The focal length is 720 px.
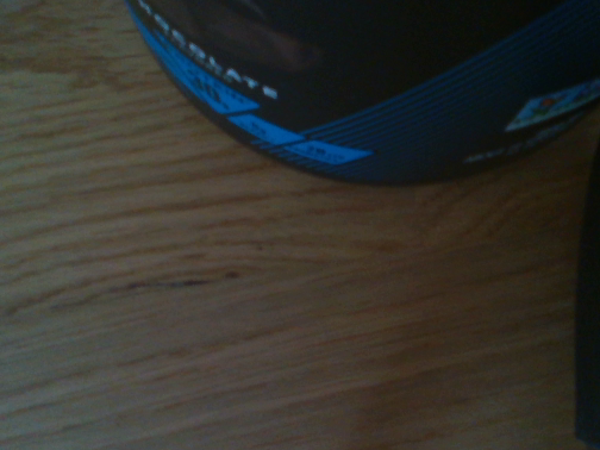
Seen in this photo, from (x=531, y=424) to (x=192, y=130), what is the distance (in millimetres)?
96

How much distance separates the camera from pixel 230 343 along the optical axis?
152 mm

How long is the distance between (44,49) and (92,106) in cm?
1.7

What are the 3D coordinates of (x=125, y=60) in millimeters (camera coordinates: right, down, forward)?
(-39, -37, 162)

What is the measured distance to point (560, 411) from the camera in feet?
0.499

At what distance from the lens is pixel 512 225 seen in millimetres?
158

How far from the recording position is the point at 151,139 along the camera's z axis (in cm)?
15.9

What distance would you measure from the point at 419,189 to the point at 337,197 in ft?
0.059

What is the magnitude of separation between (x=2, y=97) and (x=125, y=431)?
77 millimetres

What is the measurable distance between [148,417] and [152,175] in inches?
2.01

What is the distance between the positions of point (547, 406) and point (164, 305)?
8.3 cm

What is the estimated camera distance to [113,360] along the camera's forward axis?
15.1 cm

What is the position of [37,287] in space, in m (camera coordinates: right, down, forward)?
(-0.055, 0.013, 0.153)

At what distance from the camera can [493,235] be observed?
157mm

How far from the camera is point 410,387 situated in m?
0.152

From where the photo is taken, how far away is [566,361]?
0.154m

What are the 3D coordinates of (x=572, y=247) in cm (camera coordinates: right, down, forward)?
(5.9, 0.5, 15.8)

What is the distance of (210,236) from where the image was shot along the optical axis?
15.6 cm
